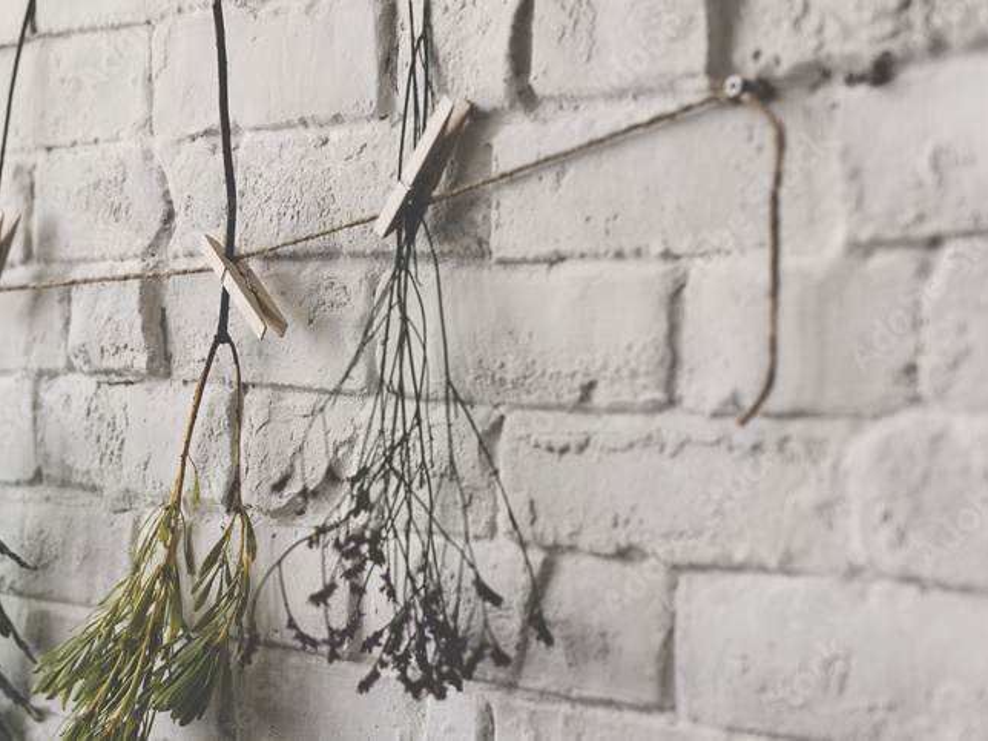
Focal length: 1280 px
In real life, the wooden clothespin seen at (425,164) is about 2.9 inches long.
